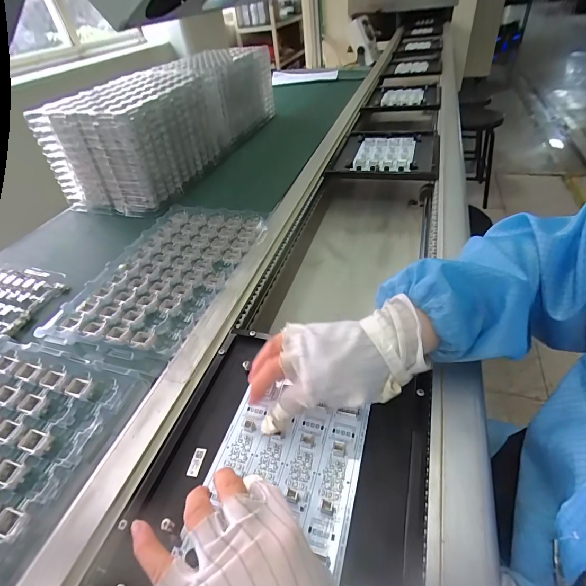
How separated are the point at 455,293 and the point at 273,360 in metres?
0.168

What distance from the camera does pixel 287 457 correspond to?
320 mm

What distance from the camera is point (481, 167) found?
222.3cm

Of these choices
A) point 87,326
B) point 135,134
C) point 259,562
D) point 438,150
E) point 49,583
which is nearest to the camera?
point 259,562

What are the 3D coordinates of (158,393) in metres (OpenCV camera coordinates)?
(-0.145, 0.109, 0.375)

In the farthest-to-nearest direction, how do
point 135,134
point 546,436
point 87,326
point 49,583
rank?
point 135,134 > point 87,326 > point 546,436 > point 49,583

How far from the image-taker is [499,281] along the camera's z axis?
11.37 inches

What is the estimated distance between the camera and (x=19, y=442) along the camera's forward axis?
1.095ft

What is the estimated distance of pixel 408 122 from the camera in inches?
56.34

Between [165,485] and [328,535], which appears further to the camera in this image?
[165,485]

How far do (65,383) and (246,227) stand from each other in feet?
1.115

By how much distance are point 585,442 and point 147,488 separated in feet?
1.147

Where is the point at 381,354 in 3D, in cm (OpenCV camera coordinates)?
(7.7, 5.3, 30.0)

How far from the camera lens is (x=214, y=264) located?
0.521 meters

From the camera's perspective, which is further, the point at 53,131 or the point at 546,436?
the point at 53,131

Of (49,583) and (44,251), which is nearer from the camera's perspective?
(49,583)

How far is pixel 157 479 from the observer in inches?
12.24

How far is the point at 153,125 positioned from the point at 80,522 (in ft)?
2.002

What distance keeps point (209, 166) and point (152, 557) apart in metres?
0.799

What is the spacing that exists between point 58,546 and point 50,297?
0.346m

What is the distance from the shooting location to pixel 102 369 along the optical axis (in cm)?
38.0

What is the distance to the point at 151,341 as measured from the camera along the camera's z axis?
408 mm

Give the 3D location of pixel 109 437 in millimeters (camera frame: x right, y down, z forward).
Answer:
(-180, 141, 339)
